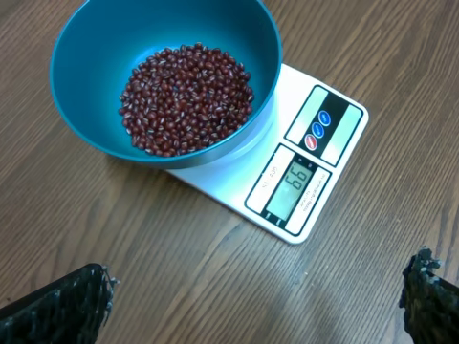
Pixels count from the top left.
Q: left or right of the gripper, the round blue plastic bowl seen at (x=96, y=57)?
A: left
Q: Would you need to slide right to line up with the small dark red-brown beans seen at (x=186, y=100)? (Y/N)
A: N
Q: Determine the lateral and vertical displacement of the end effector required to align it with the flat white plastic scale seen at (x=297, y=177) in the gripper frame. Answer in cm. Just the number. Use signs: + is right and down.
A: 3.5, 5.4
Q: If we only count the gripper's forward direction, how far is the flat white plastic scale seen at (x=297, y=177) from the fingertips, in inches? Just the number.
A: 7.1
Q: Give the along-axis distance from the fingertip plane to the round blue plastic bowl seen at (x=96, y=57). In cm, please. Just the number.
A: 20.5
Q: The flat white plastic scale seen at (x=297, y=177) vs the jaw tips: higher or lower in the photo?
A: higher
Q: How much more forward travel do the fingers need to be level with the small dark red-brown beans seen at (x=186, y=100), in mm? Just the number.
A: 196
